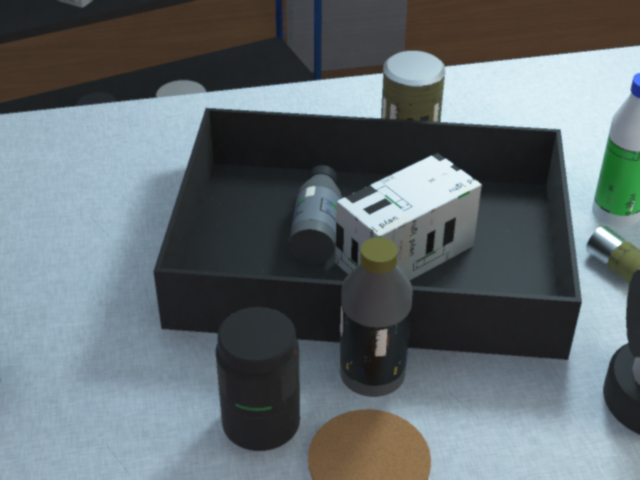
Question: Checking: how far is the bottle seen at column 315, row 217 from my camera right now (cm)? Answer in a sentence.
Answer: The estimated depth of the bottle seen at column 315, row 217 from the camera is 104.3 cm.

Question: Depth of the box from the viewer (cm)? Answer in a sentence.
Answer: From the viewpoint of this photo, the box is 99.0 cm away.

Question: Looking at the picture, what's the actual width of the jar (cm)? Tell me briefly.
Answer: In reality, the jar is 6.5 cm wide.

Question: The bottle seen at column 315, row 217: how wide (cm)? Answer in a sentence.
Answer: Side to side, the width of the bottle seen at column 315, row 217 is about 4.0 cm.

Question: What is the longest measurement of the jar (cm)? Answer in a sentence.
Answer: Measured along its longest side, the jar is about 12.3 cm.

